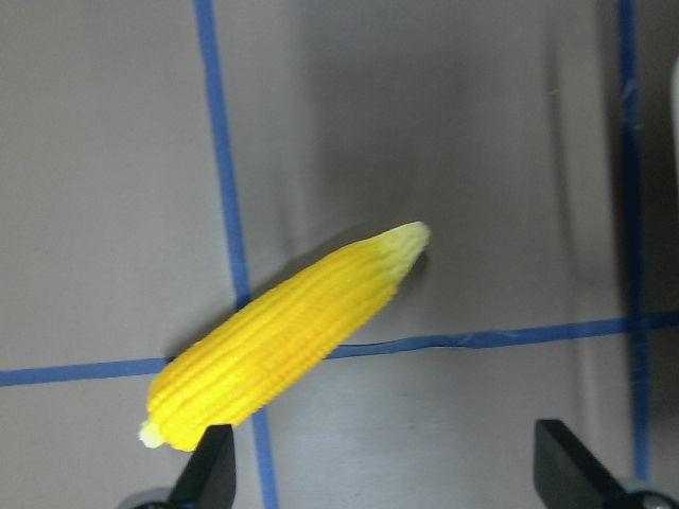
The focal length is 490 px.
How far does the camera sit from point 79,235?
0.979ft

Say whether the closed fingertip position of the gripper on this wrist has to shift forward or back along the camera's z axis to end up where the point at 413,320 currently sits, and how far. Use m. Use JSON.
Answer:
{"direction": "forward", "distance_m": 0.148}

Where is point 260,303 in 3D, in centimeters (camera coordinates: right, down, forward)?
(-4.5, 2.6, 27.2)

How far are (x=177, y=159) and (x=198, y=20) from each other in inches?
3.15

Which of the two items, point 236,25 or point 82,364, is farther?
point 82,364

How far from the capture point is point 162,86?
0.29 metres

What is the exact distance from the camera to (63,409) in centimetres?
31.2

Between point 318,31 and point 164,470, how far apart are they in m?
0.29

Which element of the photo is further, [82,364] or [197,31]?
[82,364]

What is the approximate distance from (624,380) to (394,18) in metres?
0.27

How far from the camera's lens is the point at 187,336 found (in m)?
0.31

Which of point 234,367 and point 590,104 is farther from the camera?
point 590,104

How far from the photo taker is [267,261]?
0.990 ft

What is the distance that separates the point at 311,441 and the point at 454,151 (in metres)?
0.20

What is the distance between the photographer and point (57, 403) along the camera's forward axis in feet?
1.02

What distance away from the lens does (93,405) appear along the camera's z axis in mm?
312

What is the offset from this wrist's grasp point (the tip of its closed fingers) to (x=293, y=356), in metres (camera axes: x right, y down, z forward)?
(-0.038, -0.004, 0.100)

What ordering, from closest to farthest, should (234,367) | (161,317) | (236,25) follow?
1. (234,367)
2. (236,25)
3. (161,317)

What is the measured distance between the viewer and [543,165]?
297mm

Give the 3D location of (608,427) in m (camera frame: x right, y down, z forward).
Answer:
(0.174, 0.112, 0.320)

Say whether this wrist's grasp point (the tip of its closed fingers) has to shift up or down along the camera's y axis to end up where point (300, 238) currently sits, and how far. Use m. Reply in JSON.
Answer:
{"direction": "up", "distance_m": 0.069}

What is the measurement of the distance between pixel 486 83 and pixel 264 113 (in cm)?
13.2

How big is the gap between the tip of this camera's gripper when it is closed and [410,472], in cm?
18.5

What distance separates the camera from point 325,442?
318mm

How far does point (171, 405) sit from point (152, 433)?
0.03 m

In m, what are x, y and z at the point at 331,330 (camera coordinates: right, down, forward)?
(-0.006, 0.039, 0.263)

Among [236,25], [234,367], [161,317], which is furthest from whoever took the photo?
[161,317]
